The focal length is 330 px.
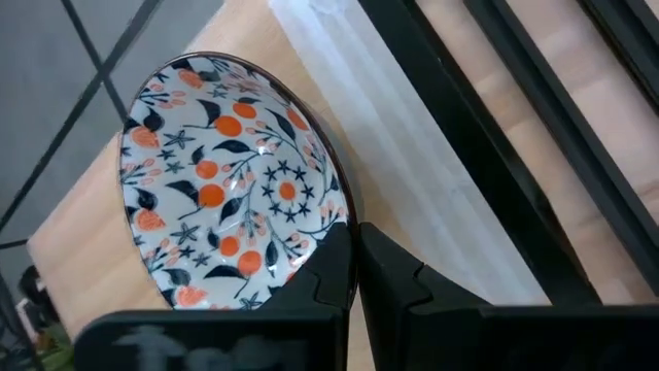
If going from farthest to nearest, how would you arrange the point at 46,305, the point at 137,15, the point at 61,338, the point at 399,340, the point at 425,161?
the point at 137,15 → the point at 46,305 → the point at 61,338 → the point at 425,161 → the point at 399,340

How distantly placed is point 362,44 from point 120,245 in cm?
24.1

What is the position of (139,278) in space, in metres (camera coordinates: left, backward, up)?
(0.148, -0.259, -0.074)

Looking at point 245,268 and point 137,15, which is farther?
point 137,15

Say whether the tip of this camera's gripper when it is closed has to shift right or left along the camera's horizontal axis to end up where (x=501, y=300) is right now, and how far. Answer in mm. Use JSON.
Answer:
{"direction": "right", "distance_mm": 63}

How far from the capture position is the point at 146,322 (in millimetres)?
33

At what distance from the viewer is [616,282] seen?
248 mm

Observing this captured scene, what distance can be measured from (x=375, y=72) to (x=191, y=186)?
0.102 meters

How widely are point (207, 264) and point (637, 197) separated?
0.912ft

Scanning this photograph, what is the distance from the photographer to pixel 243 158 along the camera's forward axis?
15.5cm

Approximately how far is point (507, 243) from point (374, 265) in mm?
84

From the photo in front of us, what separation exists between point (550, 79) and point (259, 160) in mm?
214

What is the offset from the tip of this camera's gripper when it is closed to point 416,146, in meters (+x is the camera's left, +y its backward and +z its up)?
(-0.028, -0.040, 0.035)

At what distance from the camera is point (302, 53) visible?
168 mm

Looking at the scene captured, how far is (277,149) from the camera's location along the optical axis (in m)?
0.150

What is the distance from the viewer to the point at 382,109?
154mm

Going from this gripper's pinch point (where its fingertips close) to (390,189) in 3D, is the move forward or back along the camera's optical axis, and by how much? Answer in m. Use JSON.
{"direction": "forward", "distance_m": 0.049}

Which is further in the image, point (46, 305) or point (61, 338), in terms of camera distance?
point (46, 305)

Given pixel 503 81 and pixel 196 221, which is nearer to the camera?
pixel 196 221

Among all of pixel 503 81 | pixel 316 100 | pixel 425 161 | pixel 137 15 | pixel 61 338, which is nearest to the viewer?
pixel 425 161

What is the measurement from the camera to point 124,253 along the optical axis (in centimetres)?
26.4

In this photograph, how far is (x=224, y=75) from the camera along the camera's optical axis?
0.129m

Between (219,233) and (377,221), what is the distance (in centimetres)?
7.6

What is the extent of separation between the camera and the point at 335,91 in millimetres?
163

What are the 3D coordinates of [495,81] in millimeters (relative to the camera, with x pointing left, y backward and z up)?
(-129, -256, 78)

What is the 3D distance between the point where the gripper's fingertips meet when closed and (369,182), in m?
0.058

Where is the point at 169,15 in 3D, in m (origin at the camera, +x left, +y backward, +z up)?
(0.591, -1.225, 0.619)
